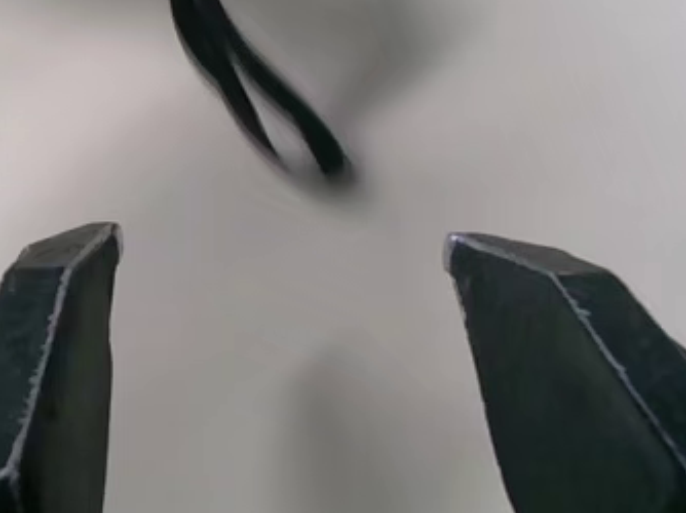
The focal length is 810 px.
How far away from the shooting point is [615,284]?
80 mm

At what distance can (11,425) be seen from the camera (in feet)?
0.194

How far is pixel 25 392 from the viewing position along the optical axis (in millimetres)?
62

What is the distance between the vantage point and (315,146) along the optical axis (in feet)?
0.552

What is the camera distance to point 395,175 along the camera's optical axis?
0.168 m

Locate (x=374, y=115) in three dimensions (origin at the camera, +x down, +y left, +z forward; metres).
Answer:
(-0.030, -0.007, 0.175)

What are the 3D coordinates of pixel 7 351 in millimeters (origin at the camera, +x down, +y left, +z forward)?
(8, 28, 65)

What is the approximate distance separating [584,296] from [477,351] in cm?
2.6

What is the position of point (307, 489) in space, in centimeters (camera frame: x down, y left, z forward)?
(3.3, 0.6, 12.1)

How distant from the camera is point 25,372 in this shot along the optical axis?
0.208 feet

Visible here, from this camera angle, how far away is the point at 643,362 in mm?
72

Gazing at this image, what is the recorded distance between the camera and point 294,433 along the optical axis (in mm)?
126

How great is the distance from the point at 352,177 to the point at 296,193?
0.040 feet

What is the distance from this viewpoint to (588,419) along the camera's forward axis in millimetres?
74
